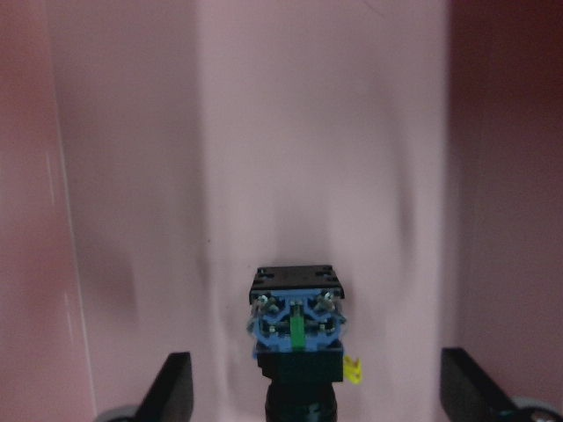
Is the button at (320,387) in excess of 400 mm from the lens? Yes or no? no
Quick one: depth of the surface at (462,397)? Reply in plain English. The surface at (462,397) has a depth from the camera of 128 mm.
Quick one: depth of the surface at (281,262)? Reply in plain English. In this image, the depth of the surface at (281,262) is roughly 176 mm.
